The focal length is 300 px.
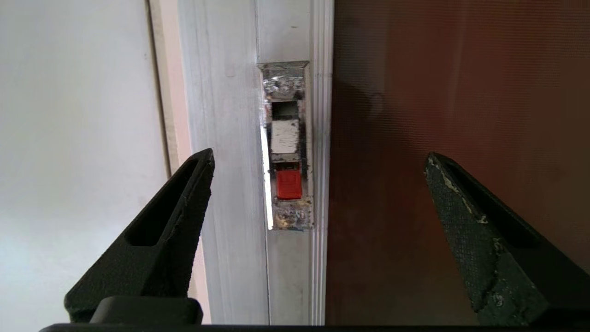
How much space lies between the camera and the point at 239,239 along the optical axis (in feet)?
0.611

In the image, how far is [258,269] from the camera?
19.1cm

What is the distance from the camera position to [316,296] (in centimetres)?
19.1

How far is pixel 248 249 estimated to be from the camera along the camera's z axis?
187 mm

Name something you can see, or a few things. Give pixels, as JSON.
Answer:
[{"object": "red latch", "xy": [289, 184]}]

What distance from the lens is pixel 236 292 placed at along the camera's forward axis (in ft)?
0.644

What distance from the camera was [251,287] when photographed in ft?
0.637

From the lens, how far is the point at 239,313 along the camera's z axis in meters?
0.200
